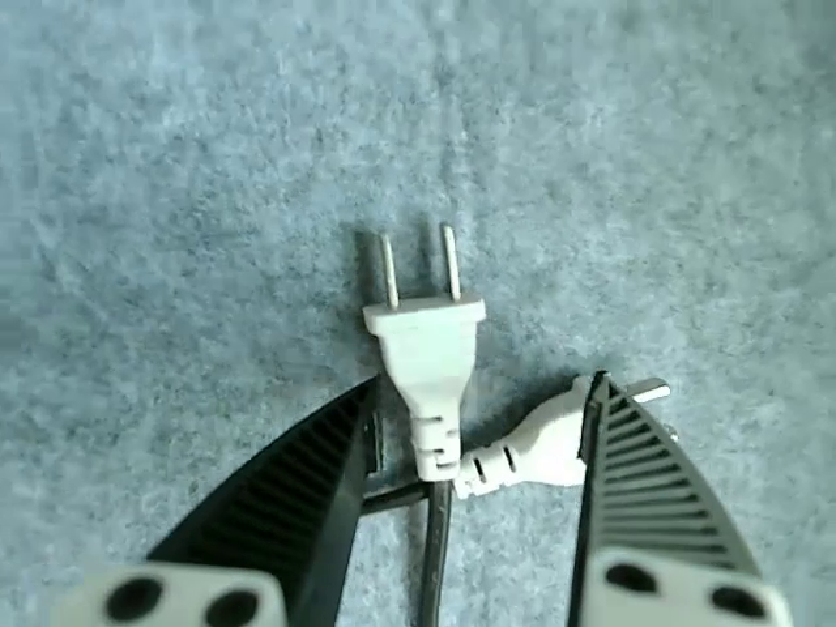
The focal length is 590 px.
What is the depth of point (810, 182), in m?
0.136
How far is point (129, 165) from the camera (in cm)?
10.9
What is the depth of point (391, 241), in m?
0.122
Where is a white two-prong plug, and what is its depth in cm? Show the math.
Position in the image: (427, 333)
Edge pixels: (385, 368), (475, 337)
Size in pixels = sqrt((475 - 385)**2 + (368 - 337)**2) = 95 px
Real size ~ 1.9 cm
Distance = focal length * real size / size in pixels = 590 * 1.9 / 95 = 11.8 cm
